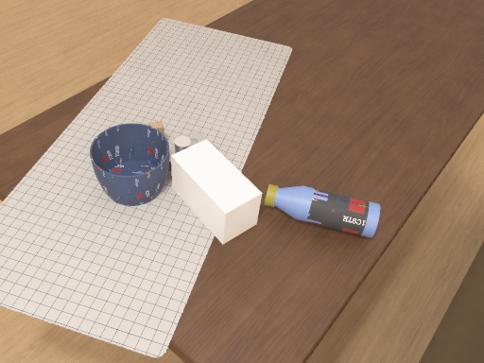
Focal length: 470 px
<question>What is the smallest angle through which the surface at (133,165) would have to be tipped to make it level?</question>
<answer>1°</answer>
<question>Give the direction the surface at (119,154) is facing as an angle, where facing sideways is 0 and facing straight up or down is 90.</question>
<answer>13°</answer>
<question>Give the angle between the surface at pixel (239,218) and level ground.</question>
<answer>90°</answer>
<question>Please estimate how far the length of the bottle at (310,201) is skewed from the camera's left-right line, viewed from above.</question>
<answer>14°</answer>
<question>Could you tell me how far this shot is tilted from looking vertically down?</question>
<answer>43°</answer>
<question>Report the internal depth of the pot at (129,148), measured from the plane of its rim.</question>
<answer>0.064 m</answer>
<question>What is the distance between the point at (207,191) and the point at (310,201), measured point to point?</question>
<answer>0.141 m</answer>
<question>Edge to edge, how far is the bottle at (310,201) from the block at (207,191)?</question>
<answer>0.021 m</answer>
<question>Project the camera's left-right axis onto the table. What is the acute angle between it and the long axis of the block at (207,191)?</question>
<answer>51°</answer>
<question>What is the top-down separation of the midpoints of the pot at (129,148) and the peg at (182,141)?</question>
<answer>0.085 m</answer>
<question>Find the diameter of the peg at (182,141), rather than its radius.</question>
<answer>0.024 m</answer>
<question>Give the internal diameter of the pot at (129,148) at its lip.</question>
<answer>0.100 m</answer>
